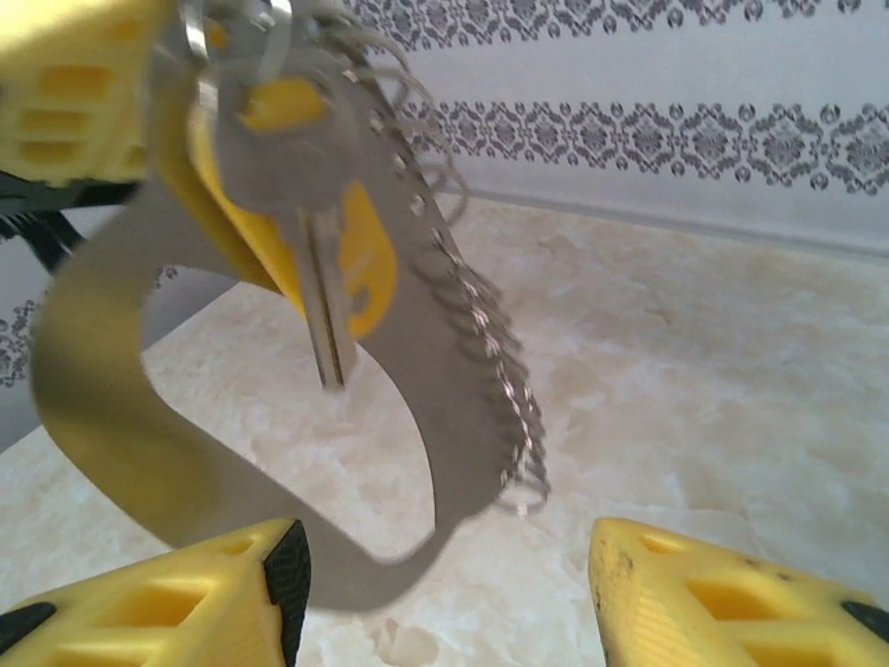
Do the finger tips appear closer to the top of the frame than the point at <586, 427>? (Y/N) N.
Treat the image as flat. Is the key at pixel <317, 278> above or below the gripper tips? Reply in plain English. The key at pixel <317, 278> appears above the gripper tips in the image.
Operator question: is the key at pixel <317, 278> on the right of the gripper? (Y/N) N
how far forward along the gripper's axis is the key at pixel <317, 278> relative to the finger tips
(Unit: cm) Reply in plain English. 1.4 centimeters along the approach axis.
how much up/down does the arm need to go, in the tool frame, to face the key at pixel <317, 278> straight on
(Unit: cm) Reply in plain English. That's 4.3 centimeters up, gripper frame.
